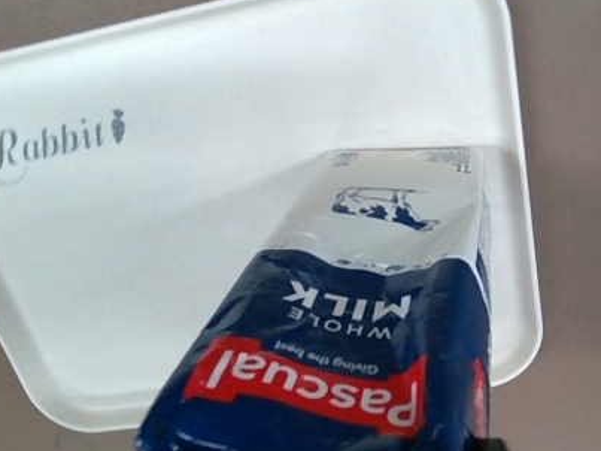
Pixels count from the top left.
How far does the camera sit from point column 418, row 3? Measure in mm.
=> Estimated at 249 millimeters.
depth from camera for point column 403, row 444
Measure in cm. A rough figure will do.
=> Approximately 11 centimeters.
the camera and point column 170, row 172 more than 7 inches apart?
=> Yes.
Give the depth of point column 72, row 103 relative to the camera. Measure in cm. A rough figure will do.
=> Looks like 29 centimeters.
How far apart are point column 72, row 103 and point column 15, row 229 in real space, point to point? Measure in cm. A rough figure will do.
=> About 8 centimeters apart.
